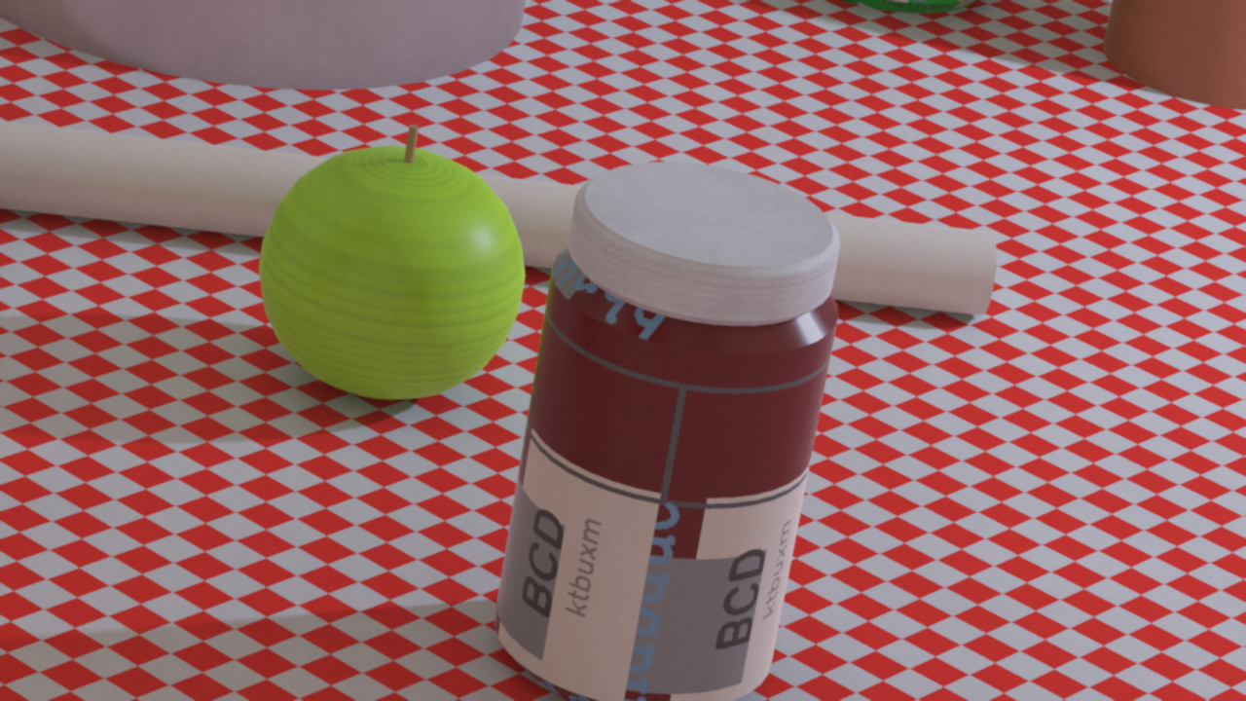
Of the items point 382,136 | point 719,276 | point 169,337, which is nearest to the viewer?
point 719,276

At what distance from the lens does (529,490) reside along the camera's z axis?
3.623 feet

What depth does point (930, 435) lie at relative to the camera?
128.3 centimetres

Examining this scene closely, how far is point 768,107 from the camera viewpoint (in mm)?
1490

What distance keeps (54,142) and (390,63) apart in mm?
168

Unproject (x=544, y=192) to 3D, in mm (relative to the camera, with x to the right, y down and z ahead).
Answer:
(-23, -46, 1332)

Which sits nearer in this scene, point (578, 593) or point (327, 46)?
point (578, 593)

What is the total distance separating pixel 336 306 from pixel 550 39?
0.318 m

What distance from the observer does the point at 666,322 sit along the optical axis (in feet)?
3.502

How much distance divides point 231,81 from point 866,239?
21.9 centimetres

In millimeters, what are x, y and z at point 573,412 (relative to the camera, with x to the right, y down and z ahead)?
(-12, 14, 1084)

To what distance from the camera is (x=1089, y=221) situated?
1.445 metres

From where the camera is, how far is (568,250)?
108.8cm

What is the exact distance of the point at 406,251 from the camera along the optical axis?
1.211 meters

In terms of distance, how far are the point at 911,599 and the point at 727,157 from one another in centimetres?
28.6

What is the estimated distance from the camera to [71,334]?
1256 millimetres

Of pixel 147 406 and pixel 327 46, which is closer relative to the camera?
pixel 147 406
